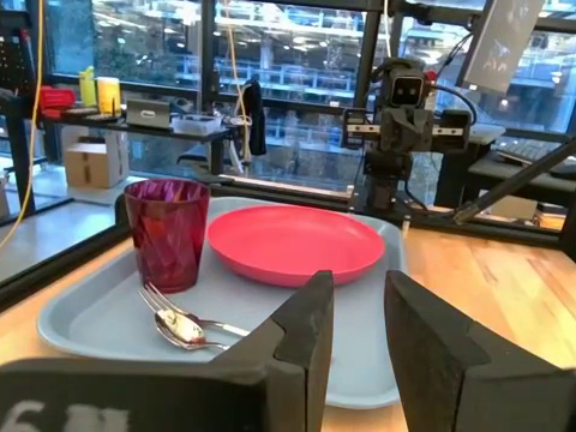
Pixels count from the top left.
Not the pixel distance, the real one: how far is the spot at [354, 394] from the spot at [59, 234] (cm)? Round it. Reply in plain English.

Taking depth into account, the spot at [354, 394] and the spot at [59, 234] are 263 cm apart.

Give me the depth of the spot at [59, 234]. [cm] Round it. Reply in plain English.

The distance from the camera to the spot at [59, 234] is 251 cm.

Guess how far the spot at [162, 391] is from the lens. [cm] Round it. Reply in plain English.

In camera coordinates, the spot at [162, 391] has a depth of 4 cm.

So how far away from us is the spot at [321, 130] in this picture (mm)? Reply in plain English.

The range from the camera to the spot at [321, 130] is 3383 mm.

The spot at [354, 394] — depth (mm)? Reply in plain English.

The distance from the camera to the spot at [354, 394] is 325 mm.

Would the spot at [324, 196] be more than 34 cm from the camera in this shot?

Yep.

